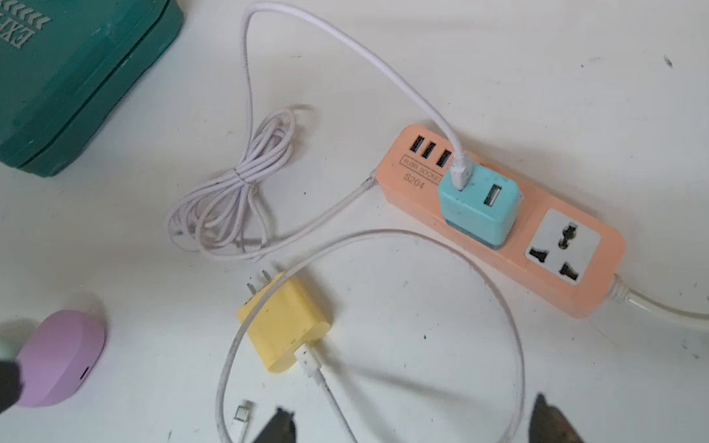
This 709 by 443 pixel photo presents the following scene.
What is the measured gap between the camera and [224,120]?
1.310ft

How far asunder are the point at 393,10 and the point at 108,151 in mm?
285

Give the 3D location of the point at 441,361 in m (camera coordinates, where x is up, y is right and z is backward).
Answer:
(-0.081, 0.056, -0.277)

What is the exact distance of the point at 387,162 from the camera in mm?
301

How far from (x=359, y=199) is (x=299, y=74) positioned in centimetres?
13.5

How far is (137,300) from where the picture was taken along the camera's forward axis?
356 millimetres

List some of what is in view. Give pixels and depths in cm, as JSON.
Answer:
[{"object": "teal adapter", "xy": [480, 202], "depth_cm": 22.8}, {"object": "pink power strip", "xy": [591, 277], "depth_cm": 24.1}, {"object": "yellow charger", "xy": [290, 323], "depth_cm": 29.0}]

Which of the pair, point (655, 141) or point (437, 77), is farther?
point (437, 77)

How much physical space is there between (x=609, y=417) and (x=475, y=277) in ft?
0.34

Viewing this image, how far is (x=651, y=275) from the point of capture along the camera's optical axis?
0.843 ft

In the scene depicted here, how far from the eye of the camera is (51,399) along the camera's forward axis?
333 mm

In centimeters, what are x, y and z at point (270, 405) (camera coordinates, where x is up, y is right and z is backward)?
(-10.9, -5.1, -30.0)

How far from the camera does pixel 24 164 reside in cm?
40.1

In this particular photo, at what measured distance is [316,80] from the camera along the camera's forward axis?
1.268 ft

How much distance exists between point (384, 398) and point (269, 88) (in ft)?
0.86

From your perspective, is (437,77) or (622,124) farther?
(437,77)

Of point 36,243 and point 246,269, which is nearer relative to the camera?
point 246,269

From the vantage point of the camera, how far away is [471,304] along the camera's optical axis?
0.28m
